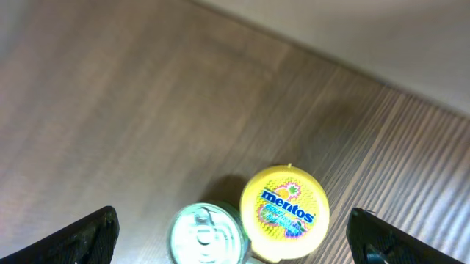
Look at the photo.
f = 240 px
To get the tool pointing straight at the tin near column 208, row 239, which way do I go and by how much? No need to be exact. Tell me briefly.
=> The offset is 2 cm to the left and 11 cm down.
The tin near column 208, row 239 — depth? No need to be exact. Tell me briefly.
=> About 22 cm from the camera.
